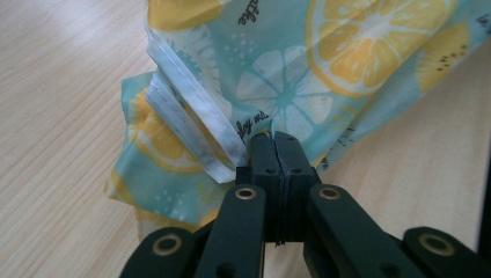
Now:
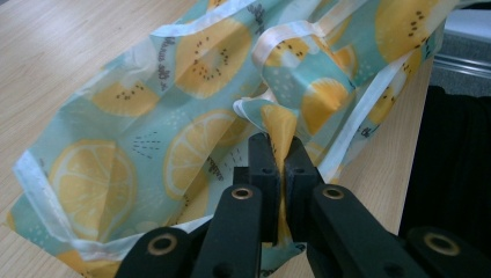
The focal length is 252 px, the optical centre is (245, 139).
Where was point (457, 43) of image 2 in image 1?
out of view
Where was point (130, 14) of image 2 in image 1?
out of view
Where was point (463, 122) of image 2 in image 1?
out of view
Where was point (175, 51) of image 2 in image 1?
out of view
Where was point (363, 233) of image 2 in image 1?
on the gripper
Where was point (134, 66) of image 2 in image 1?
out of view
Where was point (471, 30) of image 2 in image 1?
out of view
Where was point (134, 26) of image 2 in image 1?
out of view
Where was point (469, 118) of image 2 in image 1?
out of view
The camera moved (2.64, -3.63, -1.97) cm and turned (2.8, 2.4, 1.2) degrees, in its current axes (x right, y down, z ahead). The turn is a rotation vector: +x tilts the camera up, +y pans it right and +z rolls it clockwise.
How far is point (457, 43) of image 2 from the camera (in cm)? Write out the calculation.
In image 1: out of view, so can't triangulate
Depth by eye ≈ 105.1 cm
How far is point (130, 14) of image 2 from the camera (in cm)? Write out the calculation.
In image 1: out of view, so can't triangulate
Depth by eye ≈ 33.8 cm
